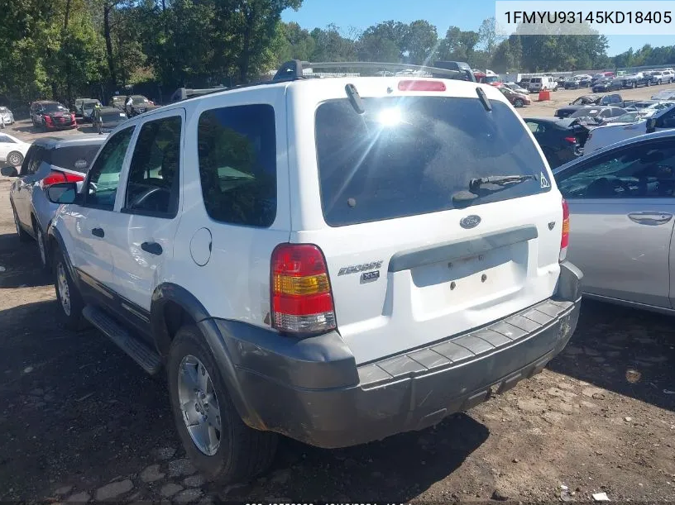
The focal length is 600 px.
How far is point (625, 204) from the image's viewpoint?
181 inches

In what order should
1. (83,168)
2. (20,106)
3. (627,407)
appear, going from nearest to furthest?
(627,407) < (83,168) < (20,106)

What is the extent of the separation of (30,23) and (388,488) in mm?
53128

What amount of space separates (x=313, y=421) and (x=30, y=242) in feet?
28.3

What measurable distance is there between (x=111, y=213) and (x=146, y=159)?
51 centimetres

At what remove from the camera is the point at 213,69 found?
4917cm

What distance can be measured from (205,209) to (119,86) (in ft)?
178

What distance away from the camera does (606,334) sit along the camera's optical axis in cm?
486

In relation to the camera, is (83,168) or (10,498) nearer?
(10,498)

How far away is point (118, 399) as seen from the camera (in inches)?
162

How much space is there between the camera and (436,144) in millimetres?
2928

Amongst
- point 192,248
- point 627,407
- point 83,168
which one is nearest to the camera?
point 192,248

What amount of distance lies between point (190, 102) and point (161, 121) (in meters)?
0.37

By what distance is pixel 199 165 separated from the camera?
10.1 ft

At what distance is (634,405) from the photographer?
3782mm

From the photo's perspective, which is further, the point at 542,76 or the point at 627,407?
the point at 542,76

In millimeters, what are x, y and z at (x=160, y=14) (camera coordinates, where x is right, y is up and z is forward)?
(-14215, 19174, 48727)

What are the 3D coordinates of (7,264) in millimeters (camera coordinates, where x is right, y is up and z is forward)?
(-4526, -170, 8288)

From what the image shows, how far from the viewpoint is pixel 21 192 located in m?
8.52

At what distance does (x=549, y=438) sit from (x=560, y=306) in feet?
2.57

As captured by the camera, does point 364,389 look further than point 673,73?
No

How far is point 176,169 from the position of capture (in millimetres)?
3293

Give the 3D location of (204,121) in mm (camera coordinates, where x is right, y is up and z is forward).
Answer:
(-689, 679, 3141)
